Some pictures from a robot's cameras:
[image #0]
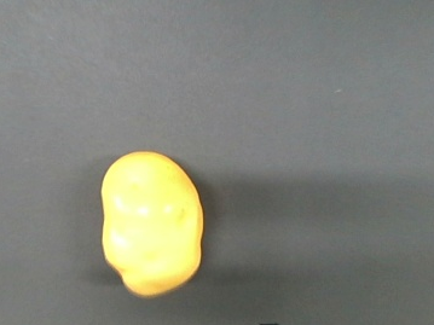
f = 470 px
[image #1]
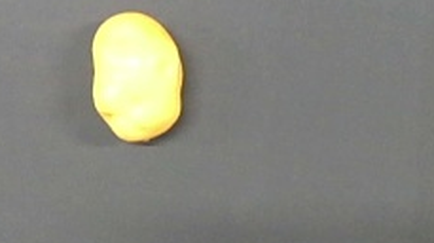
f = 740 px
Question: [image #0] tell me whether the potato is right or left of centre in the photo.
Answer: Left.

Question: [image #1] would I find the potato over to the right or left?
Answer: Left.

